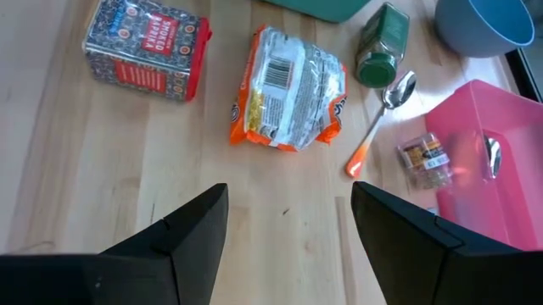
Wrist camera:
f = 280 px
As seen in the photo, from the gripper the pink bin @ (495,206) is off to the right.
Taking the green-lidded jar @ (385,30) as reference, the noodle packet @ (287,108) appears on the left side in the photo.
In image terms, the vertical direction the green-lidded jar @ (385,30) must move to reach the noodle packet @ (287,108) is down.
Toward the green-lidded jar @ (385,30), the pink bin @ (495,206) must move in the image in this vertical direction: up.
